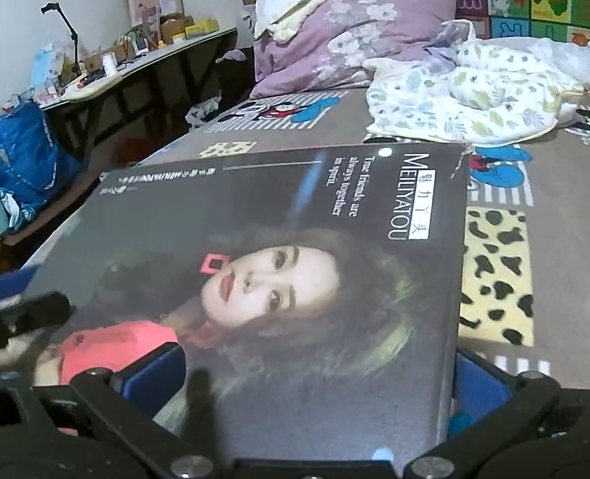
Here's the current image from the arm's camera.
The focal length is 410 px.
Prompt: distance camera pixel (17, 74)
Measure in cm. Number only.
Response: 141.0

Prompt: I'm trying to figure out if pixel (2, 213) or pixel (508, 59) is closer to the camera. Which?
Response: pixel (508, 59)

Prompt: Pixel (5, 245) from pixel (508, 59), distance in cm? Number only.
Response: 158.4

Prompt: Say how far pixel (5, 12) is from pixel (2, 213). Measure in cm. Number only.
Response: 102.2

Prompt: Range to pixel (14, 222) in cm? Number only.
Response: 111.1

